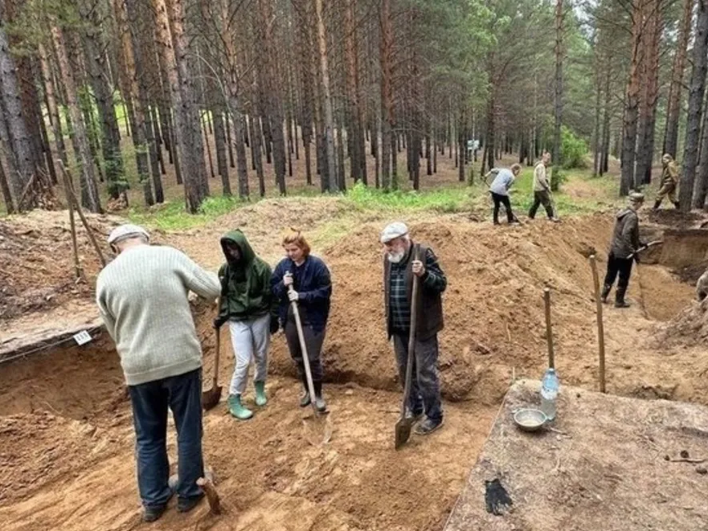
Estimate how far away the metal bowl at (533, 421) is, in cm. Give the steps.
Endpoints: (513, 420), (549, 420)
Real size ≈ 25.3 cm
Size in the image = 549 - 513 = 36 px
Focal length ≈ 500 px
Depth = focal length · real size / size in the image = 500 · 25.3 / 36 = 351.4 cm
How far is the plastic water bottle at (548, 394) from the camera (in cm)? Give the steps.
Endpoints: (553, 368), (548, 419)
Real size ≈ 37.7 cm
Size in the image = √((553 - 548)² + (419 - 368)²) = 51 px
Depth = focal length · real size / size in the image = 500 · 37.7 / 51 = 369.6 cm
